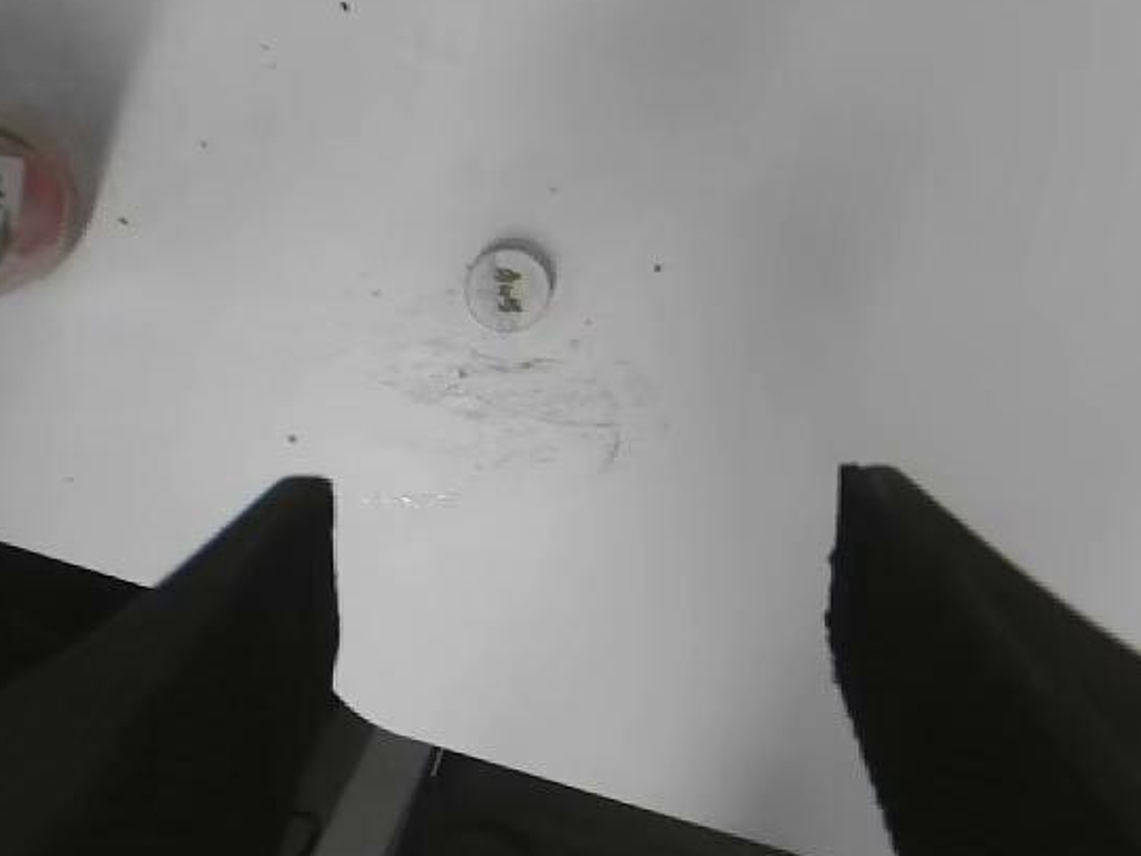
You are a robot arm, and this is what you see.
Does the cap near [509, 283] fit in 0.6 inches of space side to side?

nope

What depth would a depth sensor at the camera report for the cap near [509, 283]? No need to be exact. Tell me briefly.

Around 14 inches.

